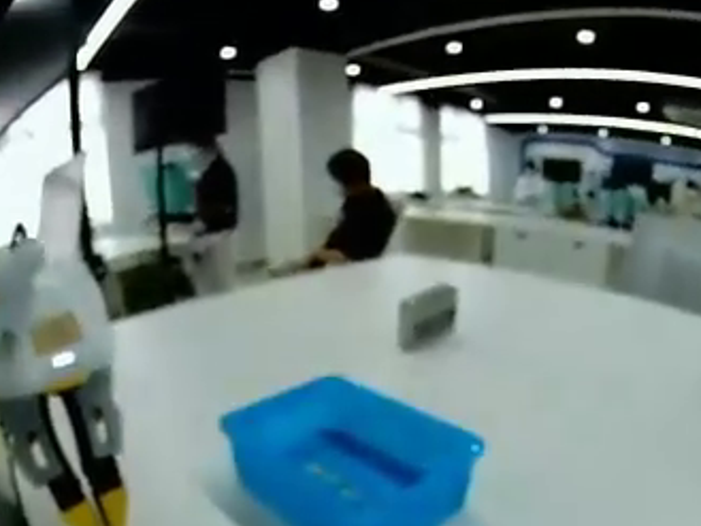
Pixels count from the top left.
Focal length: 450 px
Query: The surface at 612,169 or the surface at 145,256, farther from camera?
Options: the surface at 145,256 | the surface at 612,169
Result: the surface at 612,169
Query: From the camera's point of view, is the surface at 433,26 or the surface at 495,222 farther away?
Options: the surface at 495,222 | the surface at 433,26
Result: the surface at 433,26
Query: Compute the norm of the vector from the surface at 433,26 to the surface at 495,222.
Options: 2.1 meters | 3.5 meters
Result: 2.1 meters
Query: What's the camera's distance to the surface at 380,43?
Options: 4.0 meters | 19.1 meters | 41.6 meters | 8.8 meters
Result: 4.0 meters
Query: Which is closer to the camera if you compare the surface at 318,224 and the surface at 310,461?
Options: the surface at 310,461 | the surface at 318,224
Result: the surface at 310,461
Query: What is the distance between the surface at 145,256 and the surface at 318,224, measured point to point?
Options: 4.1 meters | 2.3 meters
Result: 2.3 meters
